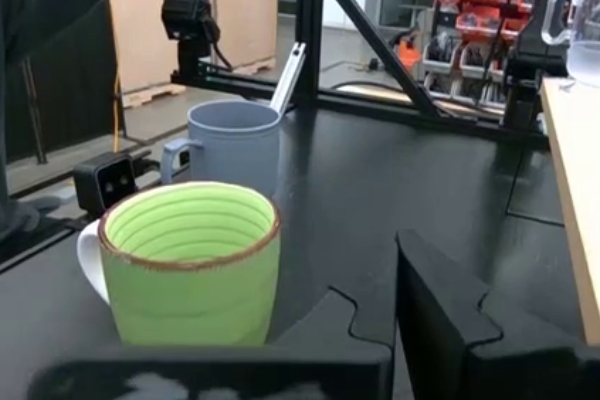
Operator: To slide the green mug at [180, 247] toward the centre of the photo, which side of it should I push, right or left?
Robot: left
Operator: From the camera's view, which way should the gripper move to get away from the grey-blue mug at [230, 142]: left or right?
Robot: right
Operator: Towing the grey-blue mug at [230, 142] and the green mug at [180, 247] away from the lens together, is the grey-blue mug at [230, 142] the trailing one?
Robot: no
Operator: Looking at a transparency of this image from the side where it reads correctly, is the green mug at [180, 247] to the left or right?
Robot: left
